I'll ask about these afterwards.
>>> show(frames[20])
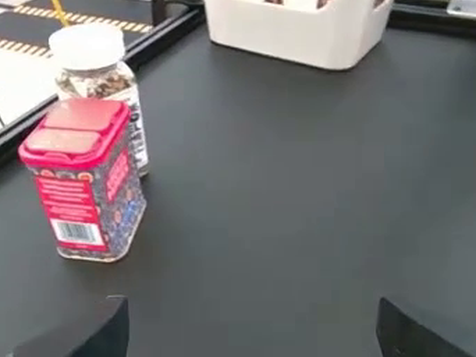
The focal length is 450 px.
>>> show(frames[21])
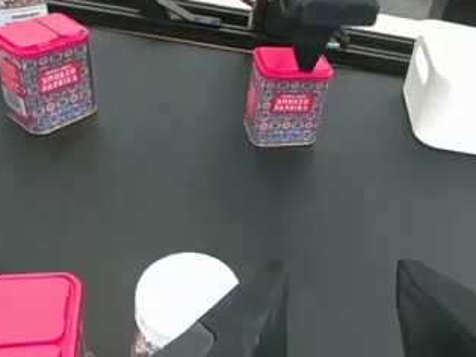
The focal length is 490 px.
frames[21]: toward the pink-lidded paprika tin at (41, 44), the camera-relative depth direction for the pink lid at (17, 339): farther
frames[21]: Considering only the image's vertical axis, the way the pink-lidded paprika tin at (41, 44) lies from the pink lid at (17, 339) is up.
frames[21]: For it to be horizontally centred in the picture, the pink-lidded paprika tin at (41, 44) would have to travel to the right.
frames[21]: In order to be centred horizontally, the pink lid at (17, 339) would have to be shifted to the right.
